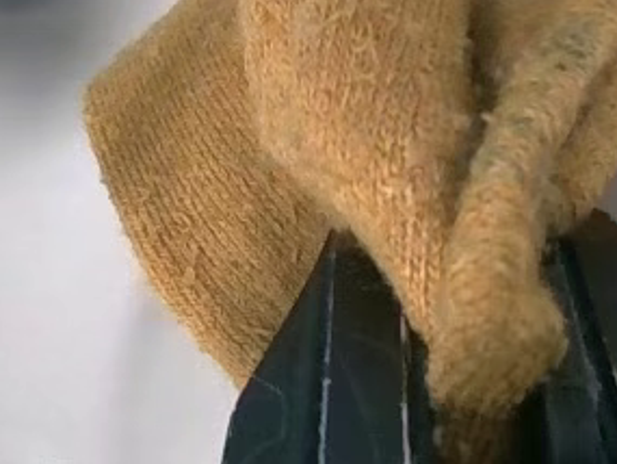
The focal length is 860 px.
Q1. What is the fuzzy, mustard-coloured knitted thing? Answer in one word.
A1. Sock

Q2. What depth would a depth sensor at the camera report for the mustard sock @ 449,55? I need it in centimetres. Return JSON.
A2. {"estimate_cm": 7.0}

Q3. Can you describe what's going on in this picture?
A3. A mustard-coloured knitted item, which looks like a sock, is bunched up at the black gripper fingers at the bottom of the view. Part of it hangs out to the left in a flatter flap. The background is a plain, pale surface.

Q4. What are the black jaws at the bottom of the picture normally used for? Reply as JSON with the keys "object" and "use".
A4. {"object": "gripper jaws", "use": "grasping and holding things"}

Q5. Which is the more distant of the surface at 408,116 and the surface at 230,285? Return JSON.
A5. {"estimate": "surface at 230,285"}

